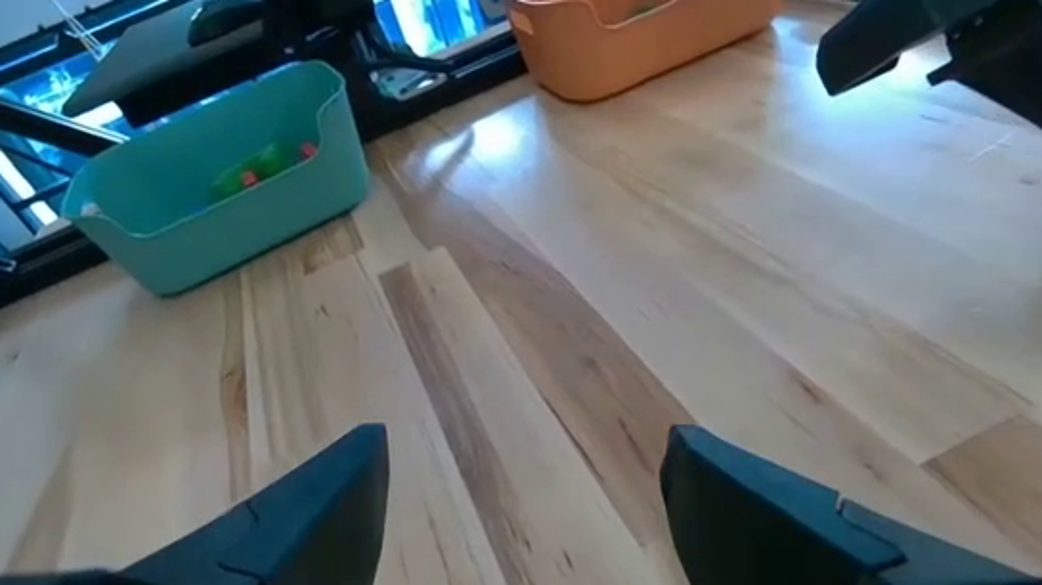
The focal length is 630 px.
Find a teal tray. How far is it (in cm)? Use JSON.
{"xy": [178, 238], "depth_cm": 40.6}
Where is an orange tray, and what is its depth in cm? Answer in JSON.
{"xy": [603, 43], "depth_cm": 42.8}
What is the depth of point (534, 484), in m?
0.23
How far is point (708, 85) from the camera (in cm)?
43.3
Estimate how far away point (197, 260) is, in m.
0.42
